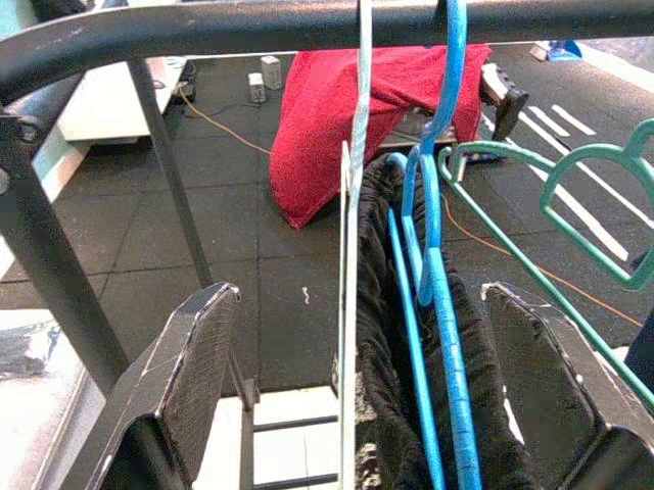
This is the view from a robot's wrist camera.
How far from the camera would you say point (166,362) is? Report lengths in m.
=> approx. 0.076m
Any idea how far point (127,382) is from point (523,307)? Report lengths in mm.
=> approx. 83mm
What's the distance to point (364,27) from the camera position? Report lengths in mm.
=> approx. 152mm
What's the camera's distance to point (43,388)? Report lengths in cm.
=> approx. 69.6cm
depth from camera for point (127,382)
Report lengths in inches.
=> approx. 2.9in
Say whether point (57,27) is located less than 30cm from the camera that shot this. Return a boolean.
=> true
